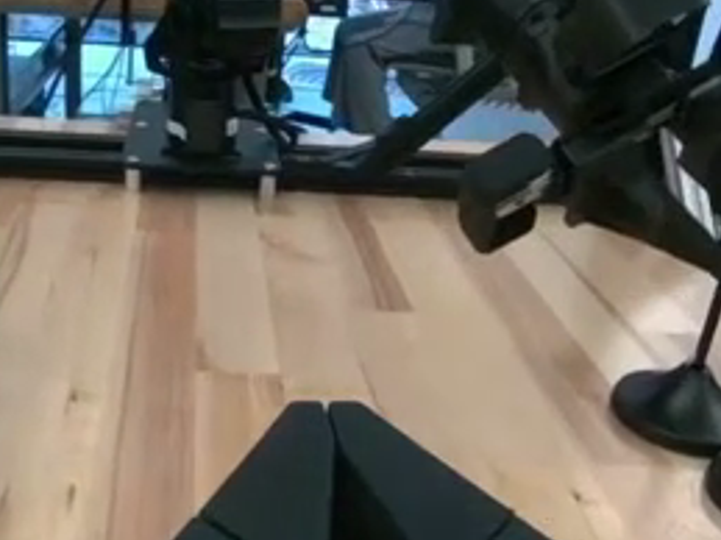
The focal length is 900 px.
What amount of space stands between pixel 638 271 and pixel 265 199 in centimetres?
29.4

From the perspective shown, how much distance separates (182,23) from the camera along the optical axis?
2.299ft

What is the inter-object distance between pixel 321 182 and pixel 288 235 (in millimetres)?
115

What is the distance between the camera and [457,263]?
671 mm

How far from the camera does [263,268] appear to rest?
619mm

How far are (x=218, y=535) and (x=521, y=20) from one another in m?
0.42

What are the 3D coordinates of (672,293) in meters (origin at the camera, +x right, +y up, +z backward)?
(0.215, -0.017, -0.662)

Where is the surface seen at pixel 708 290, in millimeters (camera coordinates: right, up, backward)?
(244, -15, -675)

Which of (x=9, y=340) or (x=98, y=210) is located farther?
(x=98, y=210)

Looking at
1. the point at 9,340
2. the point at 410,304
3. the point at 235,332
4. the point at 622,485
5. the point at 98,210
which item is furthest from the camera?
the point at 98,210

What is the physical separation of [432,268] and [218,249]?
0.15m

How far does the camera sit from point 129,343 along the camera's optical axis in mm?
500

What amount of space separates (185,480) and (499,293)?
11.71 inches

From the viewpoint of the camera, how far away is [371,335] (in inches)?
21.42

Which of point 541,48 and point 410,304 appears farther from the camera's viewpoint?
point 410,304

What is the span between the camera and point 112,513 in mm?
365

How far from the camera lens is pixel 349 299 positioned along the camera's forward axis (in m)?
0.59

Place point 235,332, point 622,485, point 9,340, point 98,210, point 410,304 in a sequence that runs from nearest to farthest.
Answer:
point 622,485, point 9,340, point 235,332, point 410,304, point 98,210

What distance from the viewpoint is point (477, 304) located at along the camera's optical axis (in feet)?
1.99

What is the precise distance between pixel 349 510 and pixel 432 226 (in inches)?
25.81

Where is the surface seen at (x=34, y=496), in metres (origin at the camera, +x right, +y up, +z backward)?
(-0.139, -0.096, -0.366)

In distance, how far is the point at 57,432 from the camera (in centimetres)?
41.1

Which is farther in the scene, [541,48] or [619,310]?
[619,310]
